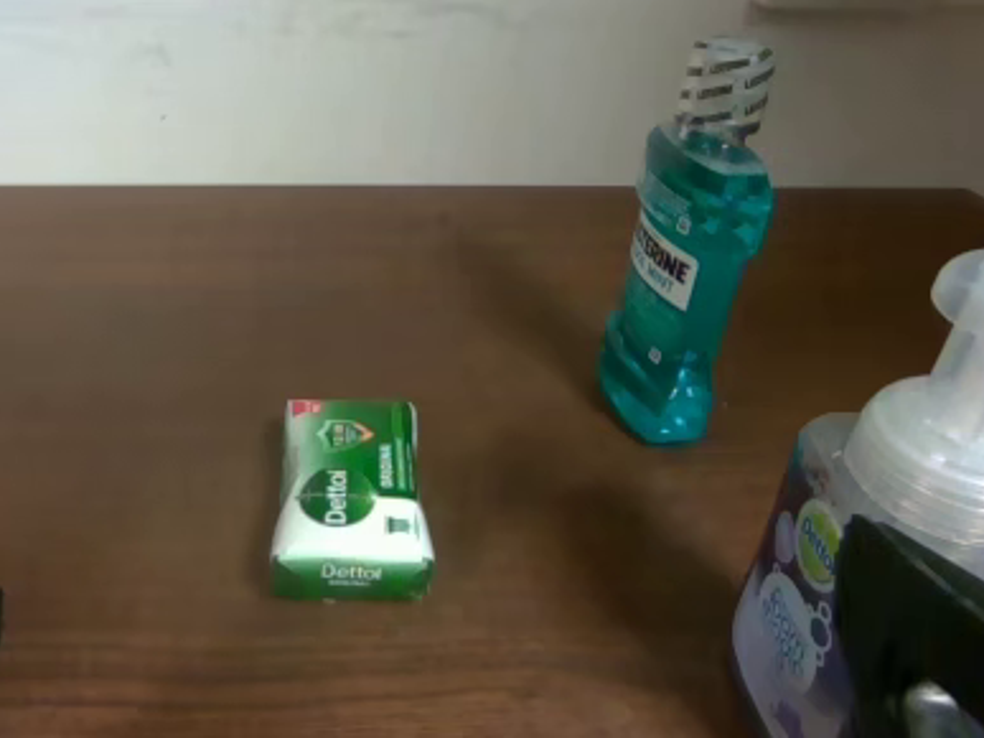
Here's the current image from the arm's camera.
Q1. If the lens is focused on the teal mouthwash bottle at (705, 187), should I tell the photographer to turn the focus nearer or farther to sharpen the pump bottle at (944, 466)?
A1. nearer

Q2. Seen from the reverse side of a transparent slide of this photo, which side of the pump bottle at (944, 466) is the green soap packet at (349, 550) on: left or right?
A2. right

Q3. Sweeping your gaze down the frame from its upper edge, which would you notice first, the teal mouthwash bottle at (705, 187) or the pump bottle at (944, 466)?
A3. the teal mouthwash bottle

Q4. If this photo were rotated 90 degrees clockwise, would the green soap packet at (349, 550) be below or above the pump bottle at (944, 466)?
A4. above

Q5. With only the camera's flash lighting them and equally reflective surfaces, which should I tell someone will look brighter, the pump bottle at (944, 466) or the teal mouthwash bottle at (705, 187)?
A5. the pump bottle

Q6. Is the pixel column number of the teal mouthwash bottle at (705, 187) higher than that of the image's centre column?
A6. yes

